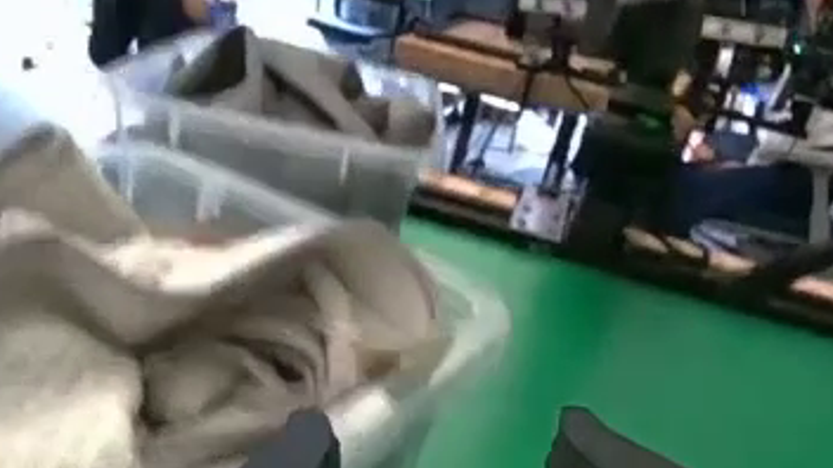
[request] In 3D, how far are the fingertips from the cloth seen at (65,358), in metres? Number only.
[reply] 0.127
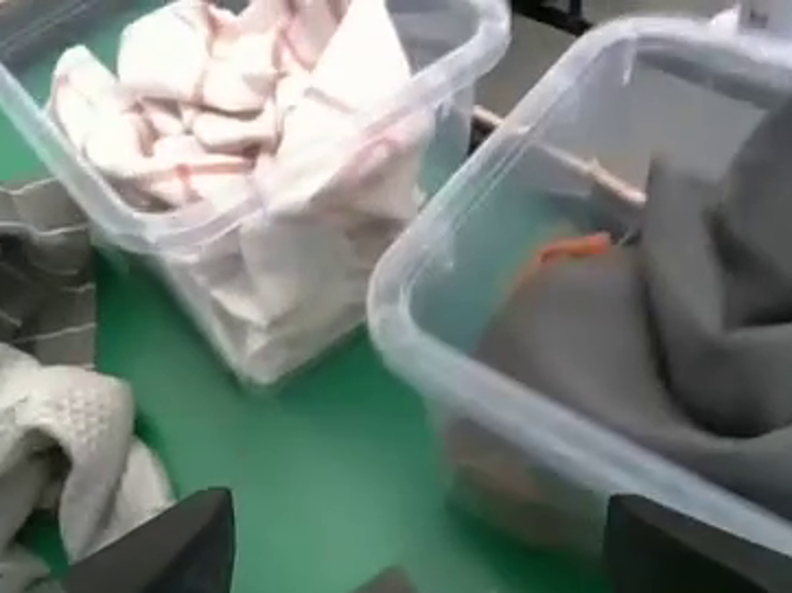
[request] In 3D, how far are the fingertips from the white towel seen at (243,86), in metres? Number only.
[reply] 0.317
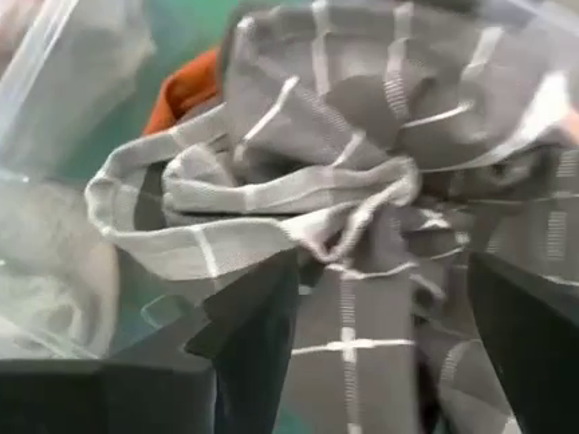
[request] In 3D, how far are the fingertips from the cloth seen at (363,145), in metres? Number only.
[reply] 0.062
